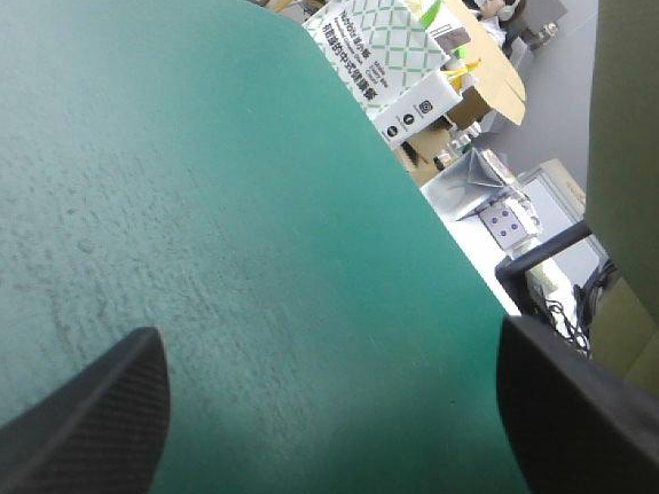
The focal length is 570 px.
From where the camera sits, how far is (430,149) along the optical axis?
0.933 m

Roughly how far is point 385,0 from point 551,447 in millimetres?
697

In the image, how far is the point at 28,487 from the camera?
6.9 cm

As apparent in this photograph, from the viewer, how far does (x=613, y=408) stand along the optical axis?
3.36 inches

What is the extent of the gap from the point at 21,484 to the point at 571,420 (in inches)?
3.01

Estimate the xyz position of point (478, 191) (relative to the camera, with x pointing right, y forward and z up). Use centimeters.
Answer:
(23.2, 88.3, 8.6)

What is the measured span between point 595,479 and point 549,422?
0.044 ft

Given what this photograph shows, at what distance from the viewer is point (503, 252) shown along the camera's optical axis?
0.996 metres

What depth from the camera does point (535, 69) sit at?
308.2cm

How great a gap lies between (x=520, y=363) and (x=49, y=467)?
0.255 ft

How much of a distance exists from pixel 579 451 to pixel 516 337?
2.4 centimetres

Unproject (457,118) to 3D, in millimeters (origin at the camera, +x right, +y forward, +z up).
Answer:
(210, 921, 211)

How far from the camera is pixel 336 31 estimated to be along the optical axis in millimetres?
724

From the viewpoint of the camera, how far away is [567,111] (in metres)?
3.081

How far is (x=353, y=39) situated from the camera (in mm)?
718

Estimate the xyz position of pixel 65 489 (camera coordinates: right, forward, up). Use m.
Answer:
(-0.035, 0.079, -0.033)

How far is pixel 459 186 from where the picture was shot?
2.930ft
